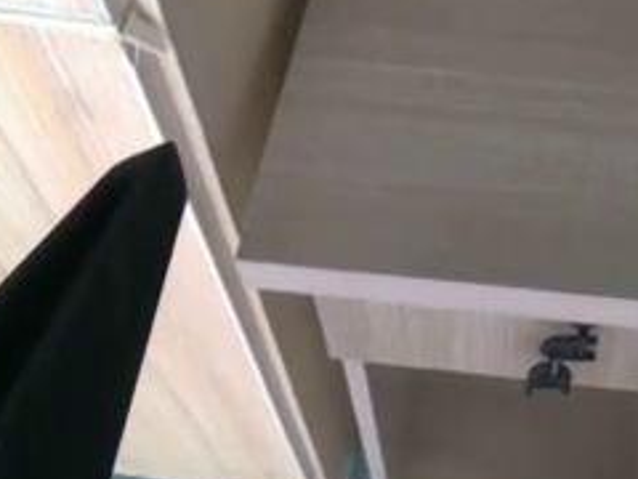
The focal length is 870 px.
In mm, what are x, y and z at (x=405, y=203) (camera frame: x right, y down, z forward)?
(45, -18, 447)

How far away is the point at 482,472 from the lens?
96.7cm

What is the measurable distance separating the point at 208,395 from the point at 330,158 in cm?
34.7

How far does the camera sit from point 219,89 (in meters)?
0.47

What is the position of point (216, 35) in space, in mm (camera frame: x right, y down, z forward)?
(-50, -102, 451)

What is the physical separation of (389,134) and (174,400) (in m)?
0.40

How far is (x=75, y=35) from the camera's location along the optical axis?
38.7cm

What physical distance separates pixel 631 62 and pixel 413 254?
0.18 metres

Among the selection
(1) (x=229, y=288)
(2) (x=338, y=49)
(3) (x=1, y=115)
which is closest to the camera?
(3) (x=1, y=115)

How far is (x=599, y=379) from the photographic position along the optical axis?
53.0 cm

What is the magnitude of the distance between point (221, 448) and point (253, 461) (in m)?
0.04

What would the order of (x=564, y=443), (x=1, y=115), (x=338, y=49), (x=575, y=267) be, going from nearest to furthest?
(x=575, y=267), (x=1, y=115), (x=338, y=49), (x=564, y=443)

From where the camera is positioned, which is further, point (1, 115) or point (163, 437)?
point (163, 437)

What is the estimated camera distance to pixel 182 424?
2.762 ft

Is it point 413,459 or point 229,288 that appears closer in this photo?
point 229,288

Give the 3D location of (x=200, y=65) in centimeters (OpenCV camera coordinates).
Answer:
(-5.6, -8.4, 43.8)

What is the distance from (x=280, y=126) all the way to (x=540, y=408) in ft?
2.09

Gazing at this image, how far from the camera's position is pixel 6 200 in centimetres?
53.4

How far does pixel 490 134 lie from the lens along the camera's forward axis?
46.5 cm

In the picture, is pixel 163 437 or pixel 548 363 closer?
pixel 548 363

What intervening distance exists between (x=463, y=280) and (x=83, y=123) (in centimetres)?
19.9

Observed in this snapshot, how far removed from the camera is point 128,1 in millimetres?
379

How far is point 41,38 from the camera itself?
394 millimetres
